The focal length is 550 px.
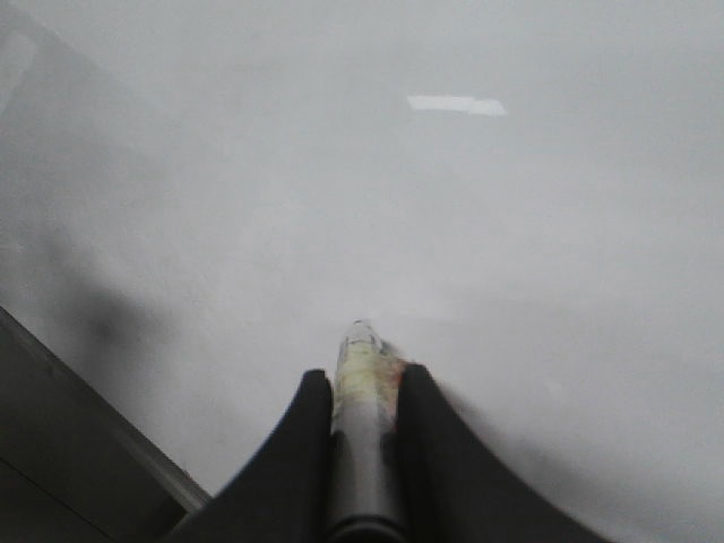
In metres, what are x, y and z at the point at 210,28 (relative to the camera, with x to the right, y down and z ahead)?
(-0.069, -0.103, 0.249)

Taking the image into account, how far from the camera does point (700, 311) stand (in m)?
0.144

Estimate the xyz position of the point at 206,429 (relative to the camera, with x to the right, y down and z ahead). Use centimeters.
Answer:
(-9.0, 9.5, 31.3)

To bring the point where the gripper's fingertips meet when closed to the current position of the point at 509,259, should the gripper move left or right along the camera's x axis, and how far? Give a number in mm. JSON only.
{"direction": "right", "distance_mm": 44}

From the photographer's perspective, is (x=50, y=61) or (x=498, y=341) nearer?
(x=498, y=341)

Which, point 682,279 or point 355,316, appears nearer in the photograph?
point 682,279

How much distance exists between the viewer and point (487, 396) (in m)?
0.187

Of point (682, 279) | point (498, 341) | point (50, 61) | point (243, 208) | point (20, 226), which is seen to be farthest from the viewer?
point (20, 226)

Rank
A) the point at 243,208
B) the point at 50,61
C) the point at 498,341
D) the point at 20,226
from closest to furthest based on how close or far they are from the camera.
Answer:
the point at 498,341, the point at 243,208, the point at 50,61, the point at 20,226

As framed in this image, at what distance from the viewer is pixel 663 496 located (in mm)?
157

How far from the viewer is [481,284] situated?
7.13 inches

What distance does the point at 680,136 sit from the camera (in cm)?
14.3

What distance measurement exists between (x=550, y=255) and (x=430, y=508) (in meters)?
0.111

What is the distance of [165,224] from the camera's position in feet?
1.000

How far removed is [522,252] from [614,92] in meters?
0.051

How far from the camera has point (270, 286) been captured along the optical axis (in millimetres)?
251

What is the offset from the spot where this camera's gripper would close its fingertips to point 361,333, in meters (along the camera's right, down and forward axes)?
(-0.003, -0.004, 0.089)

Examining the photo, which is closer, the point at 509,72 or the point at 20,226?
the point at 509,72

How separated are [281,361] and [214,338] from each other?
0.053 m

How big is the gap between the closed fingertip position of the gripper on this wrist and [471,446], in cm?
3.8

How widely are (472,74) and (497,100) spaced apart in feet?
0.039

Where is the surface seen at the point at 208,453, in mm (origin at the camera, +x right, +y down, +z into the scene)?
(-90, 110, 317)

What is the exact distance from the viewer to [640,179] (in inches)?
5.84

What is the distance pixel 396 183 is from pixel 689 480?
12.4 cm

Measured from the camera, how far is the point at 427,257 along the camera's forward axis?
0.193 meters

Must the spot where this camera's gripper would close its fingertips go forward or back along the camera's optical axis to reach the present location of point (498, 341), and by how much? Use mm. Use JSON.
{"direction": "forward", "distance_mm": 64}

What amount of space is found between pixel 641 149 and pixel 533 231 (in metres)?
0.036
